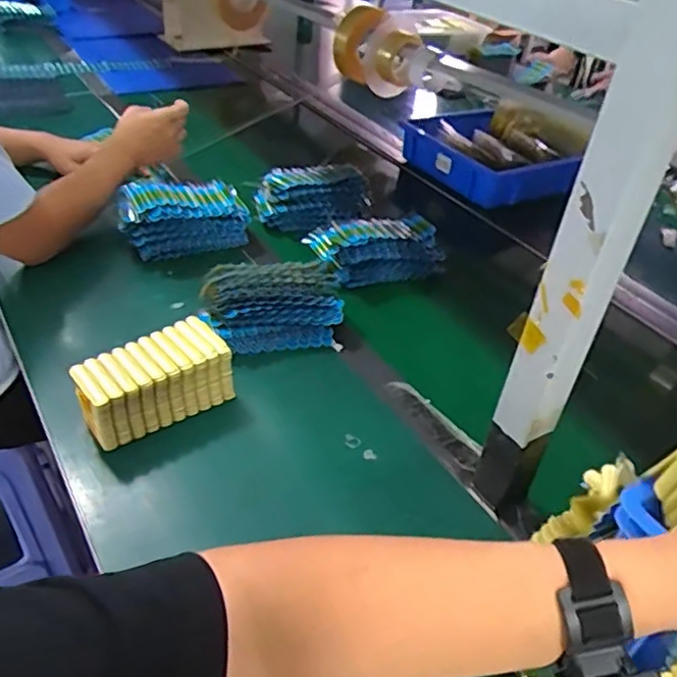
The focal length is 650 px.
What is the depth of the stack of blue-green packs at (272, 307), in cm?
84.1
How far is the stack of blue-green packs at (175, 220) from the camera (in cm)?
97.7
